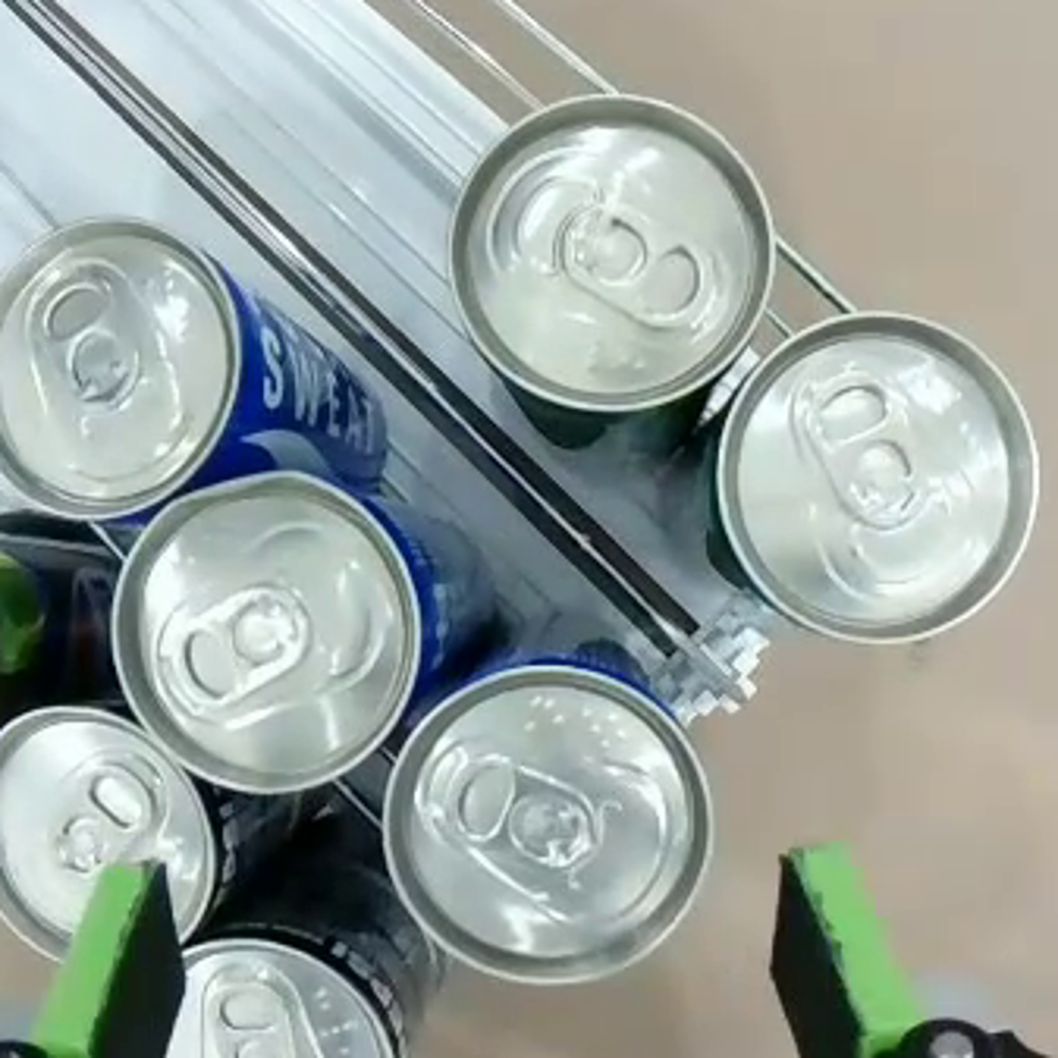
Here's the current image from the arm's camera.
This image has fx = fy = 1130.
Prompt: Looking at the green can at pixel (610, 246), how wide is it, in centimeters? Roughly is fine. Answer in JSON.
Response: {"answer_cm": 5}

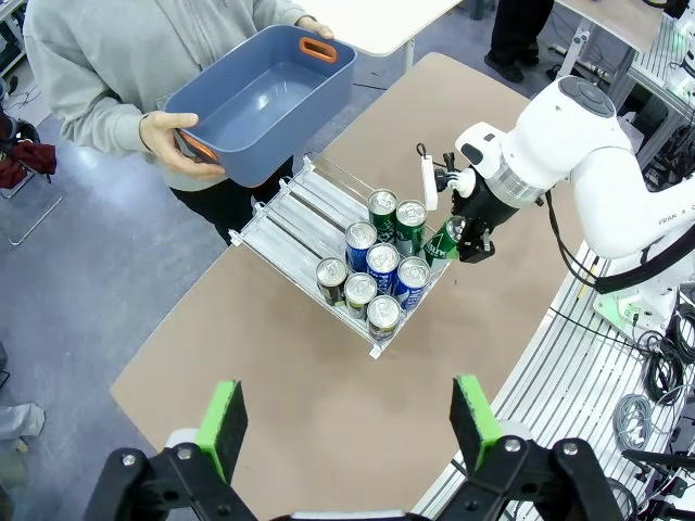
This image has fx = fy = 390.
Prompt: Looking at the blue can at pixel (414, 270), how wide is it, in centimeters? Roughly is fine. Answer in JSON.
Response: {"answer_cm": 5}

